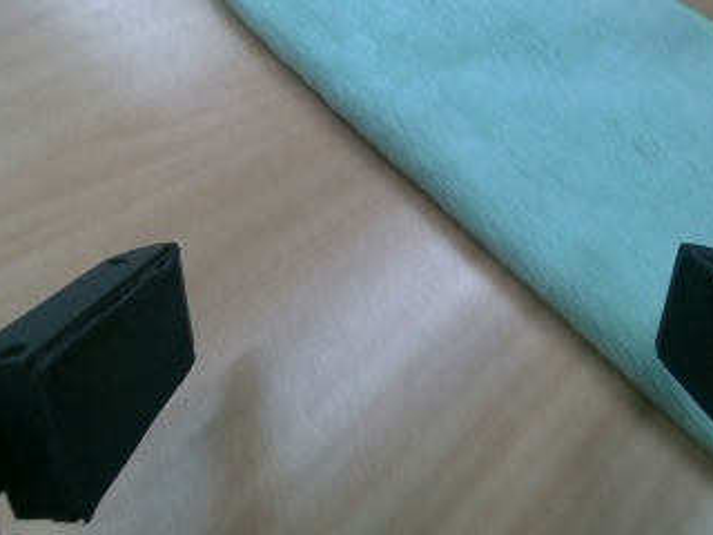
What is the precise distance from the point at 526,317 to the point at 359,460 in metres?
0.055

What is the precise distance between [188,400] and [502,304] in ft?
0.267

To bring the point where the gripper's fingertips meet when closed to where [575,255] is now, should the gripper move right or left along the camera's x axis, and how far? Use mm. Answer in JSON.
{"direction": "right", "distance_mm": 42}

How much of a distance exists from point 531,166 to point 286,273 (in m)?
0.080

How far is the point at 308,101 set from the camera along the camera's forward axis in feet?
0.522

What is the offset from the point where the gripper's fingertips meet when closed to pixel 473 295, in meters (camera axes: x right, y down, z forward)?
(0.012, 0.005, 0.016)

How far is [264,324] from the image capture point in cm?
12.5

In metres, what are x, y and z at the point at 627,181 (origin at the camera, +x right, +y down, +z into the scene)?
(0.083, -0.026, 0.141)

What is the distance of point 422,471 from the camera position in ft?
0.353

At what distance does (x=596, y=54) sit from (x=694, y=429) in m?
0.129

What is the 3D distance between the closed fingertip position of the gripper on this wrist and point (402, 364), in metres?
0.025

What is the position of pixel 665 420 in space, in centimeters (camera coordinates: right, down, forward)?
(7.4, 3.7, 11.0)

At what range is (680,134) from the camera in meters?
0.149

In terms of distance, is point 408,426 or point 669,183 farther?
point 669,183

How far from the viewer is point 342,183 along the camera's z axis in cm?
14.4

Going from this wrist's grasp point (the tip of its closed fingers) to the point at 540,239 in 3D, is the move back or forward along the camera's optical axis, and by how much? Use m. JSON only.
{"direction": "forward", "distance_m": 0.022}

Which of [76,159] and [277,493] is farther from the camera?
[76,159]

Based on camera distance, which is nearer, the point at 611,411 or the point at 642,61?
the point at 611,411

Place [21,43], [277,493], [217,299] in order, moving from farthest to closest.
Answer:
[21,43]
[217,299]
[277,493]

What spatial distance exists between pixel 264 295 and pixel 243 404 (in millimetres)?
28

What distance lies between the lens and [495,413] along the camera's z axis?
0.370ft

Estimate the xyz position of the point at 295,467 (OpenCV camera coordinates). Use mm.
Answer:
(-14, 45, 110)

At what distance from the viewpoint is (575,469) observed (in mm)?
106

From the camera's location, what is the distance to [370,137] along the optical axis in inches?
5.87

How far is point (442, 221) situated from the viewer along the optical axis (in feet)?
0.450

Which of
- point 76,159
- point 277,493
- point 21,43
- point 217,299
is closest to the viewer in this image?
point 277,493

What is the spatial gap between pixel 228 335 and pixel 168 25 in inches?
4.78
